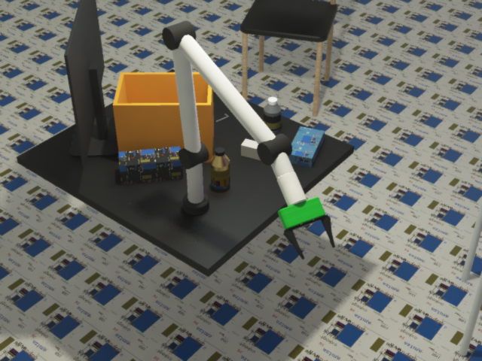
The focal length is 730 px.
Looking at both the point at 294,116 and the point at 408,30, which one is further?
the point at 408,30

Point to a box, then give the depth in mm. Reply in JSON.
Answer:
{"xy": [306, 146], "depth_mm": 2377}

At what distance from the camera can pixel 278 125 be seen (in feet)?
8.144

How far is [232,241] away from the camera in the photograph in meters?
2.072

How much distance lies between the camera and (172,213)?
217.0cm

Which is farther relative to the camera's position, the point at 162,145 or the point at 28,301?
the point at 28,301

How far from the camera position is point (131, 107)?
2238 mm

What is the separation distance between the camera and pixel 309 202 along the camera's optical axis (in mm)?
1775

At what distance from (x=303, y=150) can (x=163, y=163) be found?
0.457 metres

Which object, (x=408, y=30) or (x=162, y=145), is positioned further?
(x=408, y=30)

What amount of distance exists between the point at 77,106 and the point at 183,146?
39.3 cm

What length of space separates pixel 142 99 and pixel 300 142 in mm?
547

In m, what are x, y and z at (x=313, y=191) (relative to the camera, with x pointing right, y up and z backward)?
(0.332, -0.050, -3.330)

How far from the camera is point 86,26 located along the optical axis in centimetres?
228.8

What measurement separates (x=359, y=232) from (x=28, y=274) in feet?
4.519

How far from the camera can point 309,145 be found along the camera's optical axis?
2.380 meters

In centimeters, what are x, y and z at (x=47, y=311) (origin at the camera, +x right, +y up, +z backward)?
(-73.3, -49.7, -276.1)

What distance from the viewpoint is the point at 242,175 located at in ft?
7.591

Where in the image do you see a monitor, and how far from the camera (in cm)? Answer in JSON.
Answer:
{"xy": [88, 87], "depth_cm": 227.9}
